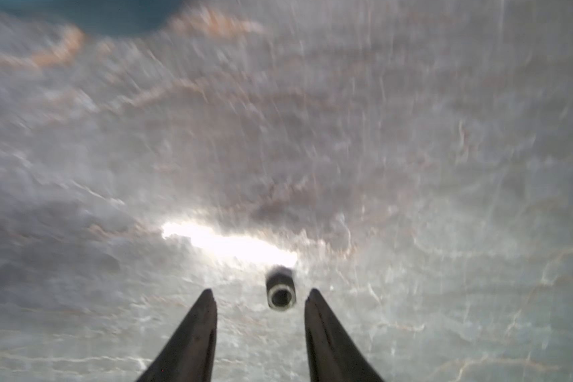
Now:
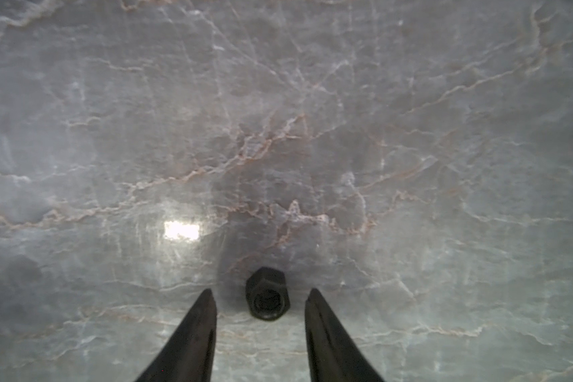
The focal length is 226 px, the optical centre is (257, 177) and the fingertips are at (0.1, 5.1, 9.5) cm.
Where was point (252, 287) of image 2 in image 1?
[270, 287]
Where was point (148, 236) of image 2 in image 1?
[200, 247]
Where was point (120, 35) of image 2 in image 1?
[200, 115]
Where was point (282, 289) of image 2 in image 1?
[291, 290]
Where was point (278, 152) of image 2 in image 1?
[295, 197]
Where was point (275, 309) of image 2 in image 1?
[285, 303]
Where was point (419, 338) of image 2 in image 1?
[382, 330]
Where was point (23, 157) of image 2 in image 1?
[122, 187]
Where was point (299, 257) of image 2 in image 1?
[303, 268]
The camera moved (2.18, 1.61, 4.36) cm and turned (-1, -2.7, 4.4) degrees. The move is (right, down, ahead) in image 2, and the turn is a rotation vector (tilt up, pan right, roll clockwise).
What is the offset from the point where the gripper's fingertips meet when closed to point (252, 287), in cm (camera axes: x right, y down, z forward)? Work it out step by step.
In image 1: (270, 287)
Lens distortion: small
Without the rotation = (270, 287) rotated by (1, 2.7, -4.4) degrees = (289, 281)
Disparity in x = 289 - 252 = 37 px
Pixels from centre = 289 - 257 = 32 px
Depth = (focal length * move right - pixels from centre * move ahead) / disparity = (226 * 2.18 - 32 * 4.36) / 37 = (492.68 - 139.52) / 37 = 353.16 / 37 = 9.5 cm
Right of the camera: about -0.2 cm
Down from the camera: about 4.4 cm
From the fingertips = (right, down, depth) - fingertips = (-0.2, 4.4, 9.5) - (0.1, 5.1, 9.5) = (-0.3, -0.7, 0.0) cm
Between the fingers? yes
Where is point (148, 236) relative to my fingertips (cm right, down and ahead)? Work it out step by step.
In image 1: (200, 247)
Lens distortion: small
Without the rotation = (200, 247) rotated by (1, 2.7, -4.4) degrees = (217, 246)
Disparity in x = 217 - 148 = 69 px
Pixels from centre = 217 - 257 = -40 px
Depth = (focal length * move right - pixels from centre * move ahead) / disparity = (226 * 2.18 - (-40) * 4.36) / 69 = (492.68 - (-174.4)) / 69 = 667.08 / 69 = 9.7 cm
Right of the camera = (x - centre x) * depth / focal length = (148 - 257) * 9.7 / 226 = -4.7 cm
Down from the camera = (y - centre y) * depth / focal length = (236 - 177) * 9.7 / 226 = 2.5 cm
From the fingertips = (right, down, depth) - fingertips = (-4.7, 2.5, 9.7) - (0.1, 5.1, 9.5) = (-4.8, -2.6, 0.2) cm
Between the fingers? no
